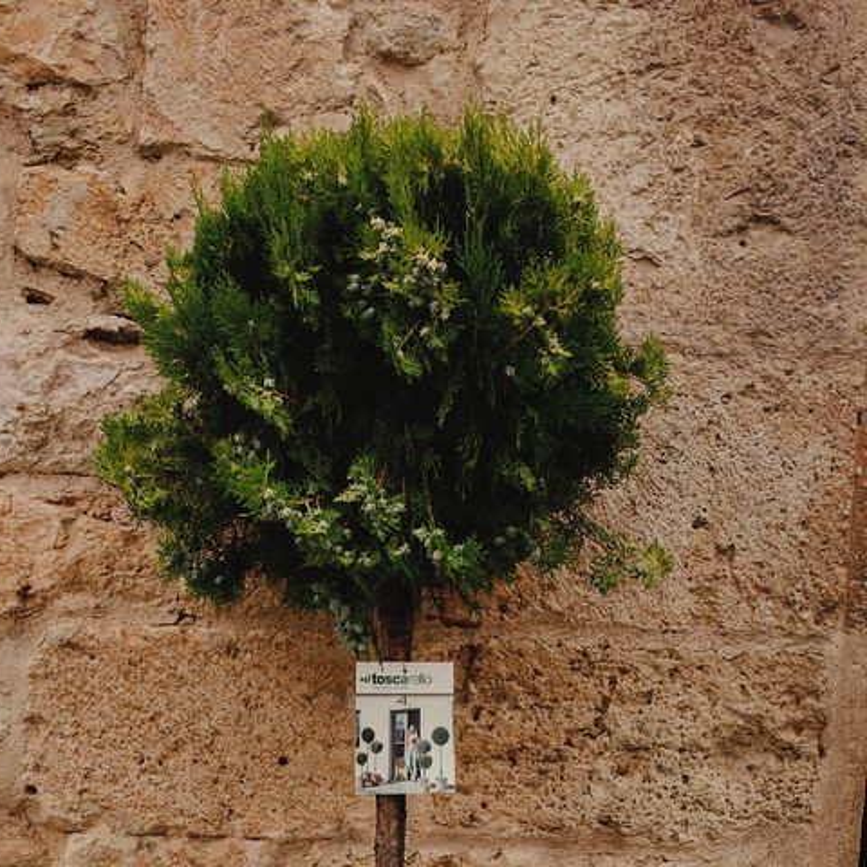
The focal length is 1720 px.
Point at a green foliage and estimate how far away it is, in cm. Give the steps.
Pixel: (389, 371)
Endpoints: (134, 512), (616, 251)
Size in pixels = sqrt((616 - 134)^2 + (512 - 251)^2) = 548 px
True size ≈ 41.0 cm
Depth = focal length * true size / size in pixels = 1720 * 41.0 / 548 = 128.7 cm
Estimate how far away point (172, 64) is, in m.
1.575
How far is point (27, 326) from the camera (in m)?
1.558
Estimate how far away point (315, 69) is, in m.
1.570
